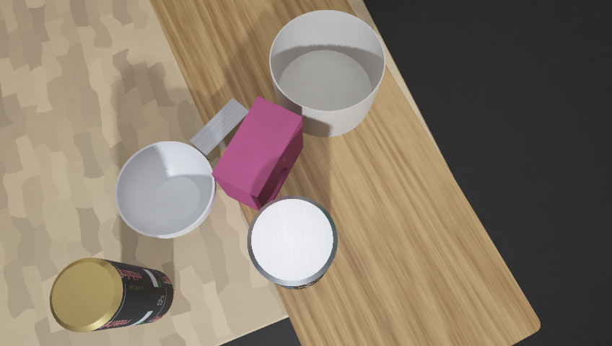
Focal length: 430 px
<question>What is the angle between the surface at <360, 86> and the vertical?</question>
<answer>~90 degrees.</answer>
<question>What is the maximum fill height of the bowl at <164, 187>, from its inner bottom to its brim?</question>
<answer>~4.4 cm.</answer>
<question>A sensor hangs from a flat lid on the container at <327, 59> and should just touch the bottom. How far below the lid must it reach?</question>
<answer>~6.9 cm.</answer>
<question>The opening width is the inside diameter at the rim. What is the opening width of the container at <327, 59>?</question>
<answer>~11.5 cm.</answer>
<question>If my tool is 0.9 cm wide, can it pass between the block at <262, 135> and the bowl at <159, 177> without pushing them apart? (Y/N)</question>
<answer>N.</answer>
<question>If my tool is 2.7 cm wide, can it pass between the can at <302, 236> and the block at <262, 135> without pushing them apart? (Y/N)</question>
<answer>N.</answer>
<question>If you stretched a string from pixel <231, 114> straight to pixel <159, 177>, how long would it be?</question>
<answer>~10.4 cm.</answer>
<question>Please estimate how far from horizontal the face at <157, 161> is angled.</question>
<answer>~61 degrees.</answer>
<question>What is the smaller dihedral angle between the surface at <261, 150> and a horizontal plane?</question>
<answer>~0 degrees.</answer>
